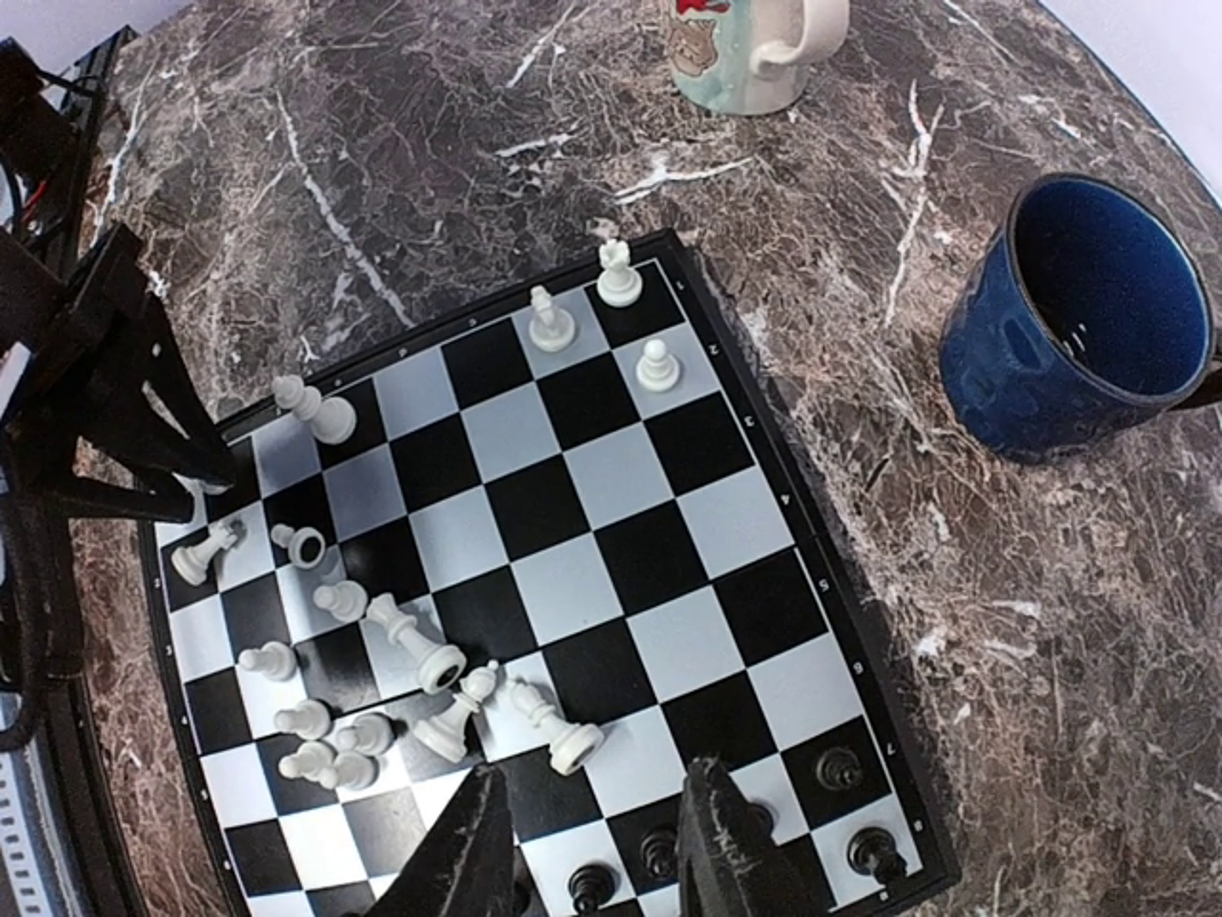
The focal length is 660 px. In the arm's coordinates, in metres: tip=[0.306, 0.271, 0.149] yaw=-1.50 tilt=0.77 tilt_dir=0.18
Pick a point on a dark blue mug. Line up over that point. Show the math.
Dark blue mug: pixel (1079, 335)
Where the gripper would land: (636, 727)
Error right in the picture ≈ 0.193 m
Error up in the picture ≈ 0.138 m
Picture right, in the arm's axes = (cos(yaw), sin(yaw)) = (cos(-1.50), sin(-1.50)) = (0.071, -0.997)
Picture up, in the arm's axes = (-sin(yaw), cos(yaw)) = (0.997, 0.071)
Move = error right * picture right + error up * picture up = 0.193 * (0.071, -0.997) + 0.138 * (0.997, 0.071) = (0.151, -0.183) m
New position = tip + move = (0.306, 0.271) + (0.151, -0.183) = (0.457, 0.088) m
Length of the move = sqrt(0.151^2 + (-0.183)^2) = 0.237 m
Already lined up (within 0.02 m)? 0.237 >= 0.02, so no
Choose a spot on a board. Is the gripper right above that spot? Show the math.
Board: pixel (613, 539)
Where the gripper would land: (636, 727)
Error right in the picture ≈ -0.007 m
Error up in the picture ≈ 0.066 m
Picture right, in the arm's axes = (cos(yaw), sin(yaw)) = (cos(-1.50), sin(-1.50)) = (0.071, -0.997)
Picture up, in the arm's axes = (-sin(yaw), cos(yaw)) = (0.997, 0.071)
Move = error right * picture right + error up * picture up = -0.007 * (0.071, -0.997) + 0.066 * (0.997, 0.071) = (0.065, 0.012) m
New position = tip + move = (0.306, 0.271) + (0.065, 0.012) = (0.371, 0.283) m
Length of the move = sqrt(0.065^2 + 0.012^2) = 0.066 m
Lined up (within 0.02 m)? 0.066 >= 0.02, so no
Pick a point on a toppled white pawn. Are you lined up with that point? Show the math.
Toppled white pawn: pixel (443, 734)
Where the gripper would land: (636, 727)
Error right in the picture ≈ -0.062 m
Error up in the picture ≈ -0.002 m
Picture right, in the arm's axes = (cos(yaw), sin(yaw)) = (cos(-1.50), sin(-1.50)) = (0.071, -0.997)
Picture up, in the arm's axes = (-sin(yaw), cos(yaw)) = (0.997, 0.071)
Move = error right * picture right + error up * picture up = -0.062 * (0.071, -0.997) + (-0.002) * (0.997, 0.071) = (-0.006, 0.062) m
New position = tip + move = (0.306, 0.271) + (-0.006, 0.062) = (0.300, 0.333) m
Length of the move = sqrt((-0.006)^2 + 0.062^2) = 0.062 m
Lined up (within 0.02 m)? 0.062 >= 0.02, so no
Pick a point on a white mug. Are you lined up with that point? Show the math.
White mug: pixel (745, 56)
Where the gripper would land: (636, 727)
Error right in the picture ≈ 0.062 m
Error up in the picture ≈ 0.277 m
Picture right, in the arm's axes = (cos(yaw), sin(yaw)) = (cos(-1.50), sin(-1.50)) = (0.071, -0.997)
Picture up, in the arm's axes = (-sin(yaw), cos(yaw)) = (0.997, 0.071)
Move = error right * picture right + error up * picture up = 0.062 * (0.071, -0.997) + 0.277 * (0.997, 0.071) = (0.281, -0.042) m
New position = tip + move = (0.306, 0.271) + (0.281, -0.042) = (0.587, 0.229) m
Length of the move = sqrt(0.281^2 + (-0.042)^2) = 0.284 m
Lined up (within 0.02 m)? 0.284 >= 0.02, so no
